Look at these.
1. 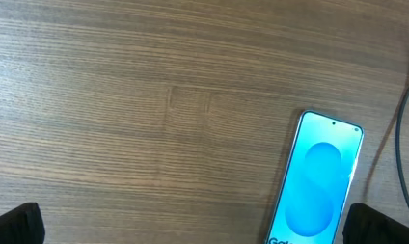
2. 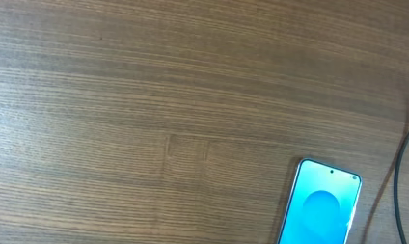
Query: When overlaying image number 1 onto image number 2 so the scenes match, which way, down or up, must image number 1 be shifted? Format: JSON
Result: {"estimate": "down"}
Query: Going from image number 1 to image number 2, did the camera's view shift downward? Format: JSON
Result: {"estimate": "no"}
